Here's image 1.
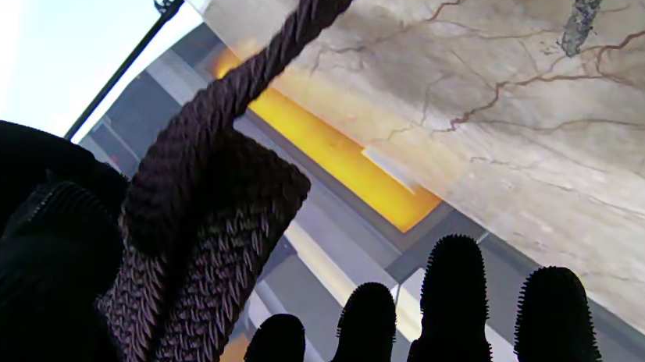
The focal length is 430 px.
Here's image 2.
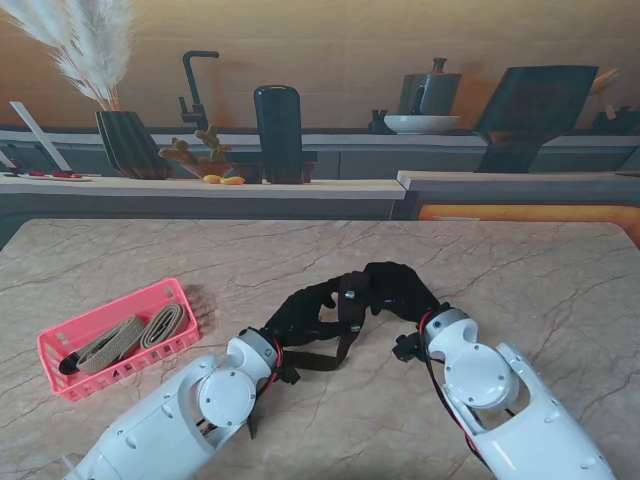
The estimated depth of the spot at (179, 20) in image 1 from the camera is 977 mm.
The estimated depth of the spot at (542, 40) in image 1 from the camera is 177 mm.
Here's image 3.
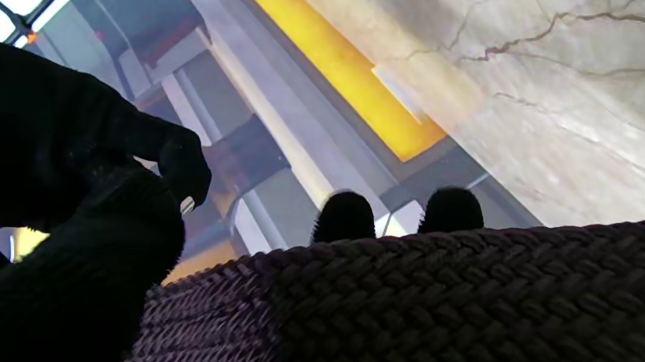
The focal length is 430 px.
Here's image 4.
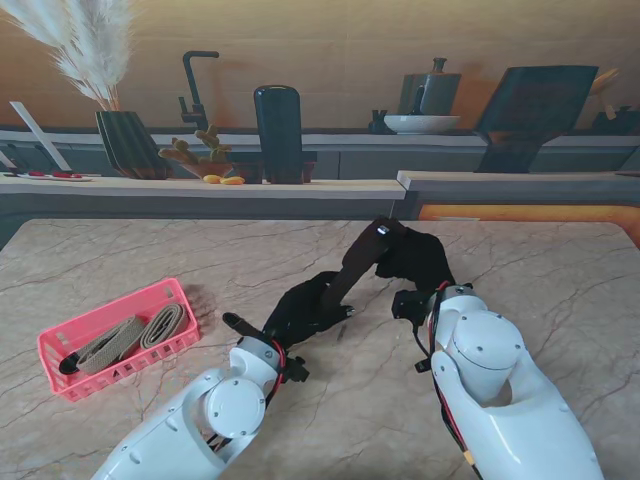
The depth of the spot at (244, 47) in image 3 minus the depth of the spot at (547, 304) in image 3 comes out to 667 mm.
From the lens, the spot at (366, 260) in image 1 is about 525 mm away.
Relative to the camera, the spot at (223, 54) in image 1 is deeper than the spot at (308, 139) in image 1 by 209 mm.
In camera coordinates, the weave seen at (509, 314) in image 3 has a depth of 70 mm.
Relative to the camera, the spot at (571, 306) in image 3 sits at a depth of 68 mm.
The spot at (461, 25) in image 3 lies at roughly 311 mm from the camera.
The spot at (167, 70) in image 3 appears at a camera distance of 770 mm.
